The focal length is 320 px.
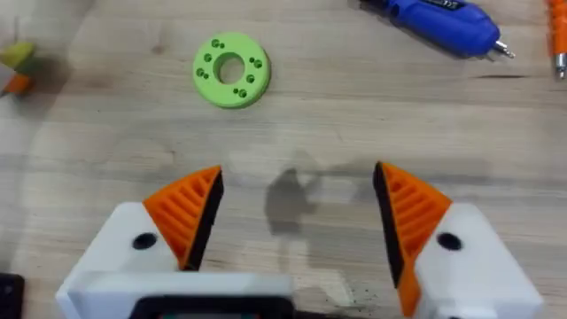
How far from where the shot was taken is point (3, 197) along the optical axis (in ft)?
1.39

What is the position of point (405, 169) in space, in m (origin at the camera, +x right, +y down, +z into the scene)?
(0.134, 0.017, 0.369)

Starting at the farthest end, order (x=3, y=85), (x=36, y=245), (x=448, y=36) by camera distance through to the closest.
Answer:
(x=36, y=245)
(x=3, y=85)
(x=448, y=36)

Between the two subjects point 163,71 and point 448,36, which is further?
point 163,71

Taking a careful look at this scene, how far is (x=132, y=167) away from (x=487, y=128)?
1.388 feet

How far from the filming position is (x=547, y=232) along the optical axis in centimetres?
34.9

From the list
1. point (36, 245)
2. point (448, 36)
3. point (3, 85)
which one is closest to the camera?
point (448, 36)

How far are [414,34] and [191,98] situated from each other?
0.28 m

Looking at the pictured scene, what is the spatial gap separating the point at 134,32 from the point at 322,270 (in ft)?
1.24

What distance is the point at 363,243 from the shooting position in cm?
37.0

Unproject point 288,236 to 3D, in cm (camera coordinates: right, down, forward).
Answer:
(0.1, 9.6, 38.0)

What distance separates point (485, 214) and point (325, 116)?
208 millimetres

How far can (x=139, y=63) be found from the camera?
0.41 metres

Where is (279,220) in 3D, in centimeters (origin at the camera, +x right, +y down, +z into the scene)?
(-1.0, 7.7, 38.2)

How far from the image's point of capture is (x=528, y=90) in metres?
0.36

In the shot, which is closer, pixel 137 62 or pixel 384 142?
pixel 384 142

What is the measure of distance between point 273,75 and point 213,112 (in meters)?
0.09

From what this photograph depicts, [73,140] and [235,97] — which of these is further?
[73,140]

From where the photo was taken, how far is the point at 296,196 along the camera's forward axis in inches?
15.00

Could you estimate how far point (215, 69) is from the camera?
0.38 m

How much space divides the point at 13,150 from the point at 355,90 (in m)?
0.45

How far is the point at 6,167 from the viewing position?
1.397ft

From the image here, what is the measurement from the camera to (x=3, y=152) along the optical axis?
42.7cm
